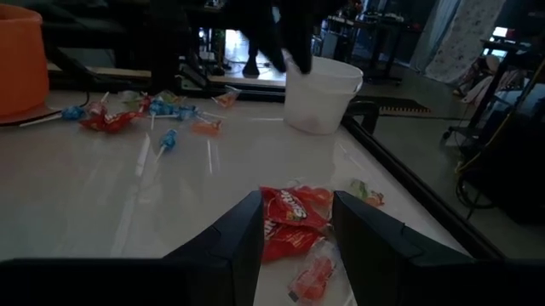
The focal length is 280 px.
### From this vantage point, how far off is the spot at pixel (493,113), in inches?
Its depth is about 80.1 in.

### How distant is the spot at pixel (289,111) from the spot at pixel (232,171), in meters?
Straight line: 0.189 m.

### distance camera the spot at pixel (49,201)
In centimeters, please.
Maybe 28.3 cm.

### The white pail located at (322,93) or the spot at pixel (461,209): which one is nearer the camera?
the white pail located at (322,93)

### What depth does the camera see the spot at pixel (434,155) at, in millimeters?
Roughly 2426 mm from the viewpoint.

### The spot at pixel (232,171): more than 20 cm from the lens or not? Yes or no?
yes

